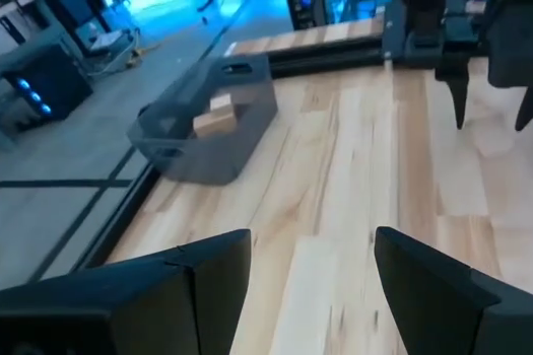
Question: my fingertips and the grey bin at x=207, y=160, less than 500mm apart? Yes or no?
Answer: Yes.

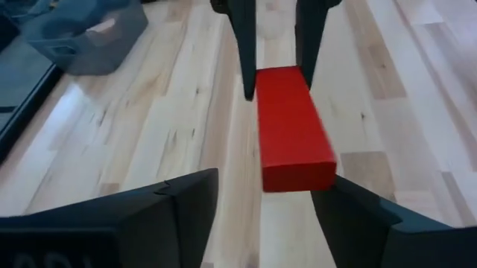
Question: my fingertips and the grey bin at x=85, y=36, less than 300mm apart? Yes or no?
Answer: No.

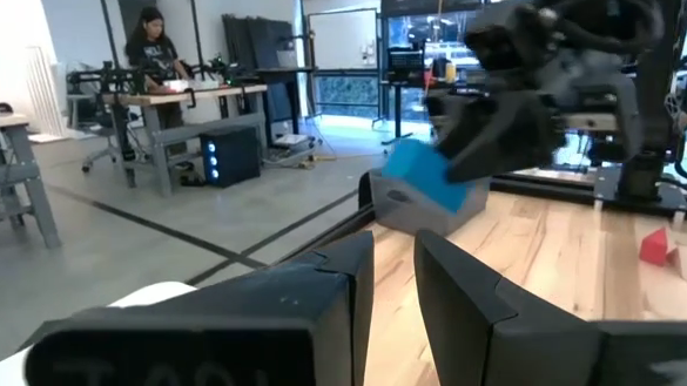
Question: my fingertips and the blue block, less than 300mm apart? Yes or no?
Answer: Yes.

